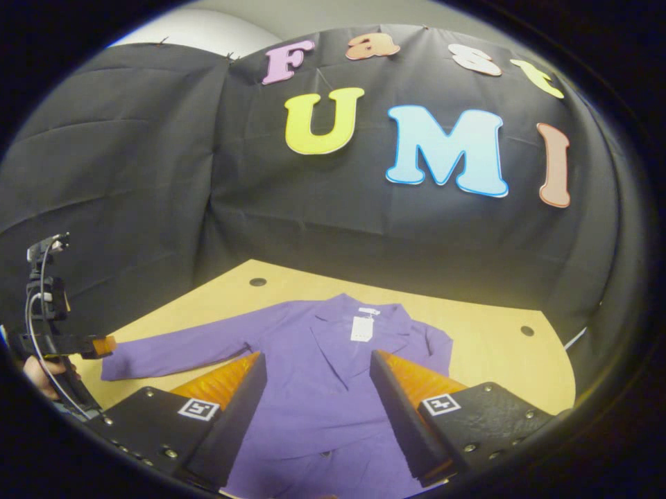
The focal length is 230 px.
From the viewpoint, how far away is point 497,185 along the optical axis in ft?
1.51

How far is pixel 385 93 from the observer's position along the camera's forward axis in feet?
1.81

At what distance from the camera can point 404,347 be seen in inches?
15.96

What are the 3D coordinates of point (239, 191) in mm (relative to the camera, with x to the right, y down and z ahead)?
(-387, -279, 847)

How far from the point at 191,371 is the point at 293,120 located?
0.91 m

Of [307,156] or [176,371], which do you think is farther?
[307,156]

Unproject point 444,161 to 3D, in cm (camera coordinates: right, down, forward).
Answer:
(31.7, -27.9, 52.6)

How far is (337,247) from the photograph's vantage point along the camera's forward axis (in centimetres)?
73.8

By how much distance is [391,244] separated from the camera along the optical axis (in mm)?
660

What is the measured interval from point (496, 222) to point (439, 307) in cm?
32.0

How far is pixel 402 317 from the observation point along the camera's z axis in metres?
0.50

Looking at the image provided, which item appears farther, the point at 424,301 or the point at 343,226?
the point at 343,226

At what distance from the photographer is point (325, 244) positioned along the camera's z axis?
0.76 m

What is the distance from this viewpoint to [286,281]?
2.190ft

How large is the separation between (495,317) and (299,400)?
0.58 m

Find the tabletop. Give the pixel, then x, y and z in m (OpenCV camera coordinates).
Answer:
(495, 339), at (0.416, 0.250, 0.403)

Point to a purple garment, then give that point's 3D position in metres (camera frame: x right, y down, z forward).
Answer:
(322, 388), at (-0.013, 0.251, 0.290)

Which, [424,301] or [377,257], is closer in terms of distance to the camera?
[424,301]

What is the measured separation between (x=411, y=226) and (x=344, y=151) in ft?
1.13
